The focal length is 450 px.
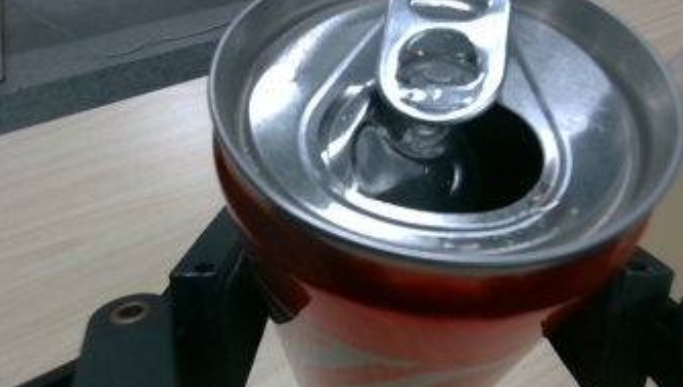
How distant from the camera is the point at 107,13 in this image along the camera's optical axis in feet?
5.237

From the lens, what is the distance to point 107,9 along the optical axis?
161.5 cm

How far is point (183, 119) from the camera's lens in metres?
0.315

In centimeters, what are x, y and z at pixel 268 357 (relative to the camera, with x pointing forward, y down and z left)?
(21.3, 7.8, 3.4)

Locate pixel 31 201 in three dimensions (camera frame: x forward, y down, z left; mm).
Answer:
(273, 5, 185)

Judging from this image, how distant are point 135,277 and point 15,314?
0.190 feet

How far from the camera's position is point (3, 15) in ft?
5.201

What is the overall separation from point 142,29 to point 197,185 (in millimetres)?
1489

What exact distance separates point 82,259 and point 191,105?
0.425ft

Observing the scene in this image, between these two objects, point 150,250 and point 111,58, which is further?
point 111,58

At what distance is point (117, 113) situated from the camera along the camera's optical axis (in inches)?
12.61

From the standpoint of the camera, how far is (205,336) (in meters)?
0.073

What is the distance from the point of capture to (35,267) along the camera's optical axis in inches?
9.67

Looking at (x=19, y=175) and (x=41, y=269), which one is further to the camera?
(x=19, y=175)

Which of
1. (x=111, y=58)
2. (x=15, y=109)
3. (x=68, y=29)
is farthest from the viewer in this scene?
(x=68, y=29)

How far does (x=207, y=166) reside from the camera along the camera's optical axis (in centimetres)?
28.8

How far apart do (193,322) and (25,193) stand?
10.42 inches

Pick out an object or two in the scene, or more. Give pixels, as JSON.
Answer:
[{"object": "can", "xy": [442, 203]}]
